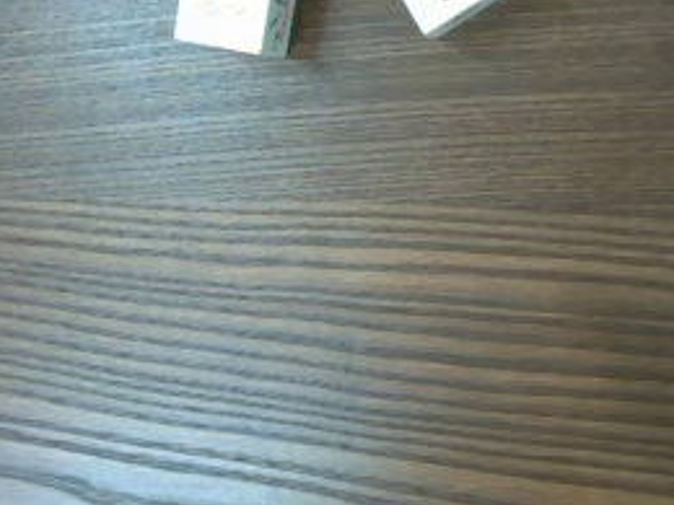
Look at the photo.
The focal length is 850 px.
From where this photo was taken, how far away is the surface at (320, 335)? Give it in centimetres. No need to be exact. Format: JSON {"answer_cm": 30}
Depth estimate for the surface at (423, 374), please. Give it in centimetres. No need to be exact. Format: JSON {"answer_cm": 29}
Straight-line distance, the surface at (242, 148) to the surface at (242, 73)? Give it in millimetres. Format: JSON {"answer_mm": 26}
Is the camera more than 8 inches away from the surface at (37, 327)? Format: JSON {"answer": true}
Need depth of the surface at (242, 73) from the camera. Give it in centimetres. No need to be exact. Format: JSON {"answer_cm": 29}
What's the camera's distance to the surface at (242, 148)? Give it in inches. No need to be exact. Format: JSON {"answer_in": 11}
